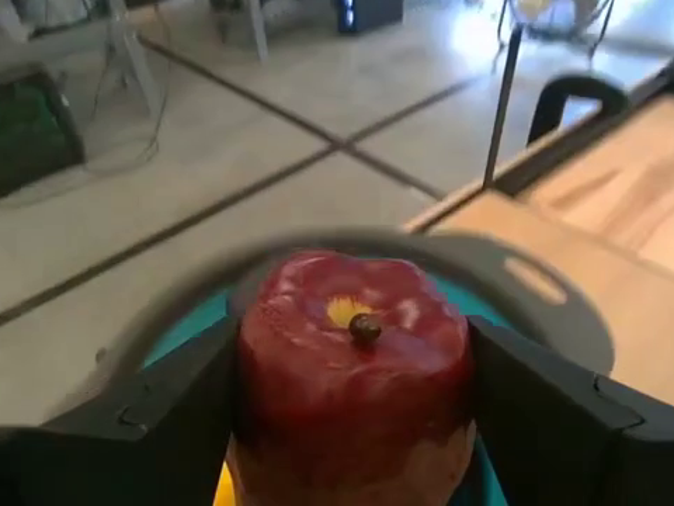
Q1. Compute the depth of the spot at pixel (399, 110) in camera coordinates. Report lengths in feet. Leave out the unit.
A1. 8.1

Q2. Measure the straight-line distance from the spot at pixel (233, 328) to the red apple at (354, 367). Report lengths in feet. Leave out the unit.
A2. 0.1

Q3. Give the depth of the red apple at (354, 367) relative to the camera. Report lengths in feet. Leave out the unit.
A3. 0.3

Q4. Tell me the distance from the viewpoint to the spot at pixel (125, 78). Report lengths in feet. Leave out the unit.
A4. 9.4

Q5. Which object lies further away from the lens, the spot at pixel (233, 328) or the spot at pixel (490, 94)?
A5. spot at pixel (490, 94)

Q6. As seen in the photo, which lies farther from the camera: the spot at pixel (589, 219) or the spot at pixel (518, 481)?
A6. spot at pixel (589, 219)

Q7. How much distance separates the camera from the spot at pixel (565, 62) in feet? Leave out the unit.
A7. 8.9

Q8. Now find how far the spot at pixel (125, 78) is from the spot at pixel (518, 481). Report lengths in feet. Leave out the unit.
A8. 11.0

